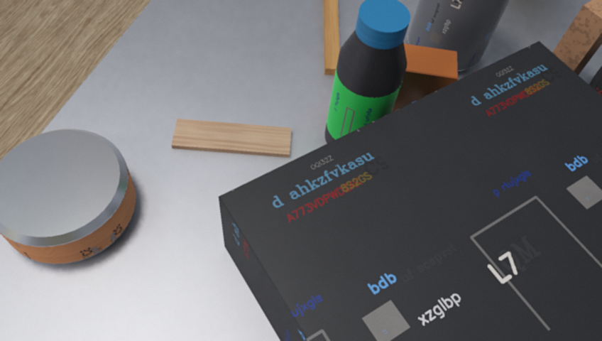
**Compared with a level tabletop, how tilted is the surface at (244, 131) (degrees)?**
0

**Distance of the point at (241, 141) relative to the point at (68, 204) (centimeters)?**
12.7

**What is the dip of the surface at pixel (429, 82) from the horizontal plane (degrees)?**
90

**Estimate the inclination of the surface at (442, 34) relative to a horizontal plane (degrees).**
90

